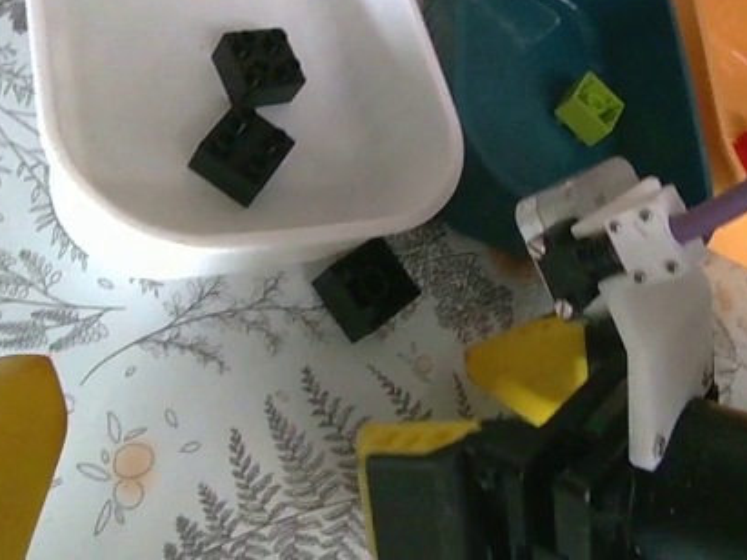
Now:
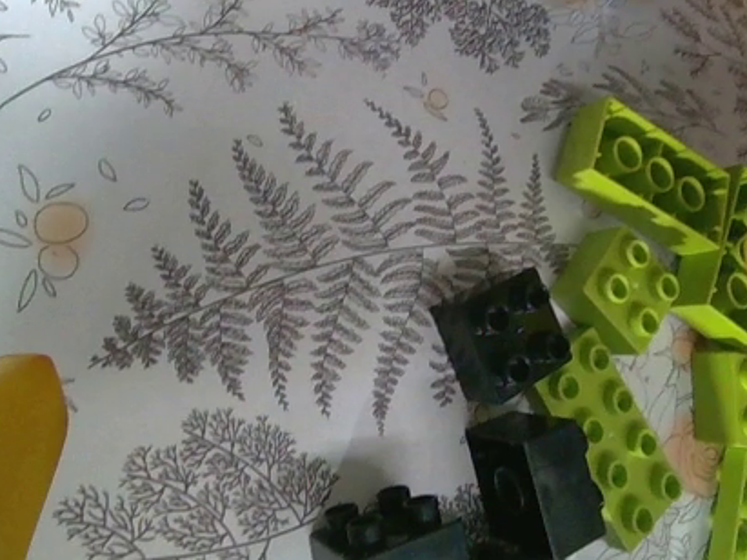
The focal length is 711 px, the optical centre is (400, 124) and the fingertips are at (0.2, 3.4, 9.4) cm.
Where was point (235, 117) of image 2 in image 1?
[268, 376]
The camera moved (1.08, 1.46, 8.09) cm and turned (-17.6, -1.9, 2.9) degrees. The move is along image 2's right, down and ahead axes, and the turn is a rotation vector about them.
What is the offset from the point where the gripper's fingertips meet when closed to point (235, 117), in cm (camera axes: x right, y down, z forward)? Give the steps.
In image 1: (268, 376)
Lens distortion: small
Corrected for the turn = (268, 376) rotated by (17.6, 1.9, -2.9) degrees = (306, 152)
Shift in x = 306 - 235 = 71 px
Pixels from centre = 306 - 400 = -94 px
Depth = (focal length * move right - pixels from centre * move ahead) / shift = (711 * 1.08 - (-94) * 8.09) / 71 = (767.88 - (-760.46)) / 71 = 1528.34 / 71 = 21.5 cm
Right of the camera = (x - centre x) * depth / focal length = (235 - 400) * 21.5 / 711 = -5.0 cm
Down from the camera = (y - centre y) * depth / focal length = (117 - 124) * 21.5 / 711 = -0.2 cm
Offset = (right, down, depth) - fingertips = (-5.0, -0.2, 21.5) - (0.2, 3.4, 9.4) = (-5.2, -3.6, 12.1) cm
Would closing now pinch that exact spot? no
